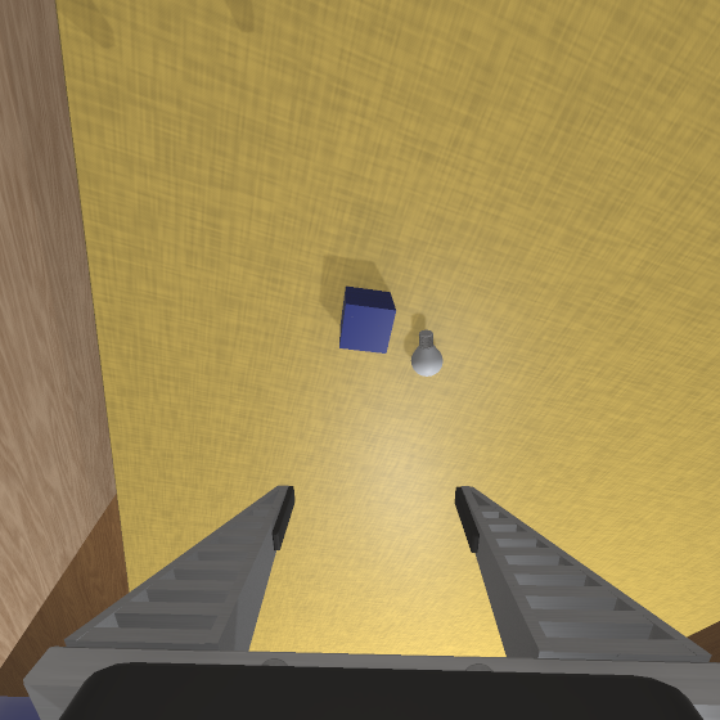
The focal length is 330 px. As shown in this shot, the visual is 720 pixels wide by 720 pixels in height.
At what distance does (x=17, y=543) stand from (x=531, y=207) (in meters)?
1.069

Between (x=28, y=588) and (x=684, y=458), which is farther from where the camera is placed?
(x=28, y=588)

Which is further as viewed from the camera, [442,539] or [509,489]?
[442,539]

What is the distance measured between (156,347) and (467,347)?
27.5cm

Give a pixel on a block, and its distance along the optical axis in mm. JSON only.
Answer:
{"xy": [367, 320], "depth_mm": 241}

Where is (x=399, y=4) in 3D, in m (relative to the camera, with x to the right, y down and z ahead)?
(0.021, -0.194, 0.180)

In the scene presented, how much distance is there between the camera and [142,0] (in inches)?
6.92

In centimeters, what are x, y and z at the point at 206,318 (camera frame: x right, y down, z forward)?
(-12.8, -3.5, 27.5)

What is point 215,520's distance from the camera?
1.393 ft

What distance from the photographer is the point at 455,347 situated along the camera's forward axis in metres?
0.300

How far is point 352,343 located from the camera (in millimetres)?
251

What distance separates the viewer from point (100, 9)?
17.7 cm

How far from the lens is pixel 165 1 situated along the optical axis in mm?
176

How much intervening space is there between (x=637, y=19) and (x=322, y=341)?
11.00 inches

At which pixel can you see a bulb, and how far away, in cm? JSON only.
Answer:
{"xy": [426, 355], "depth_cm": 27.6}

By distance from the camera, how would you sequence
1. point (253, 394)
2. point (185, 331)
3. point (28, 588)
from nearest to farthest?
point (185, 331) < point (253, 394) < point (28, 588)

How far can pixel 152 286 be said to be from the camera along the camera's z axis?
25.8 centimetres

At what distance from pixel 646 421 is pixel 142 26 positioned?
528 millimetres

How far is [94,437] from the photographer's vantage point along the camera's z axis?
0.885 meters
